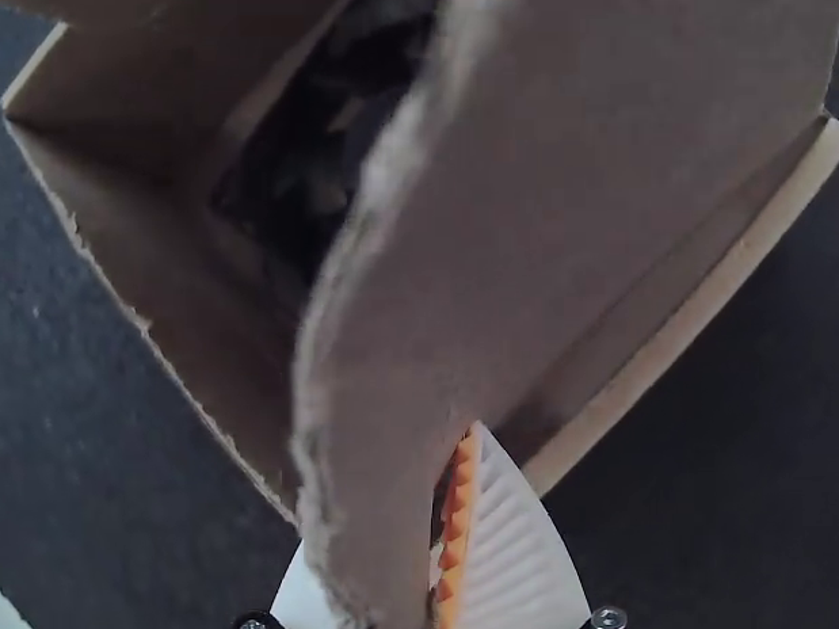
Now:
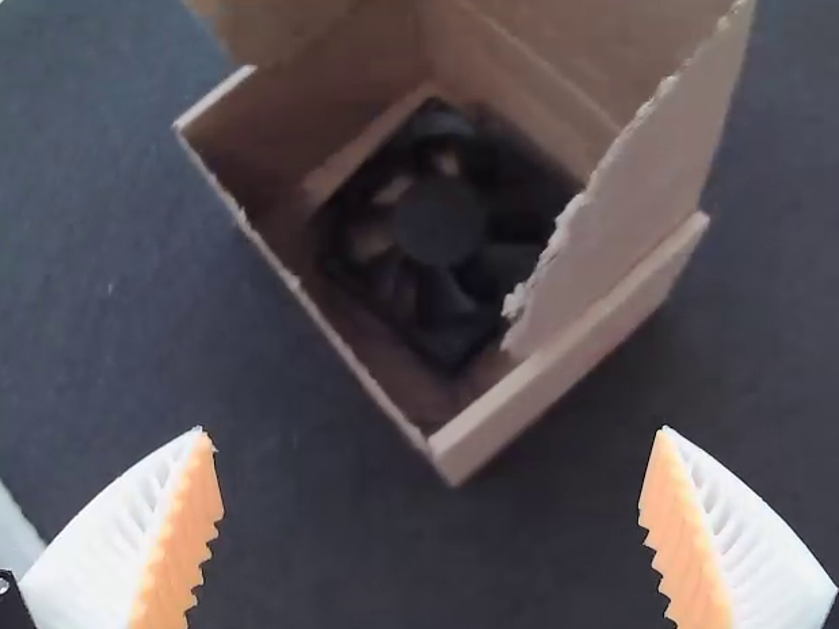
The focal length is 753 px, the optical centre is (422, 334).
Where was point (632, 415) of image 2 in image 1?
[773, 440]
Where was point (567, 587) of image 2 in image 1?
out of view
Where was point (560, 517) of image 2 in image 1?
[670, 601]
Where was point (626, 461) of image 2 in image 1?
[765, 512]
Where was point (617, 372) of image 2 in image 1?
[749, 373]
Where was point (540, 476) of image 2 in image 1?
[639, 546]
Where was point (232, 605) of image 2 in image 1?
out of view
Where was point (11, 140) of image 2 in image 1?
out of view
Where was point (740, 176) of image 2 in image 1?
out of view
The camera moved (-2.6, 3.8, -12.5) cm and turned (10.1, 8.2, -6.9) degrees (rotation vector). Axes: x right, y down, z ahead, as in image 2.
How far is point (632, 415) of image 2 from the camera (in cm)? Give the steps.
Same point in image 1: (773, 440)
Lens distortion: too large to triangulate
Depth ≈ 31.6 cm
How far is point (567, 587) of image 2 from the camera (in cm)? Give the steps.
Same point in image 1: out of view, so can't triangulate
Depth ≈ 29.7 cm
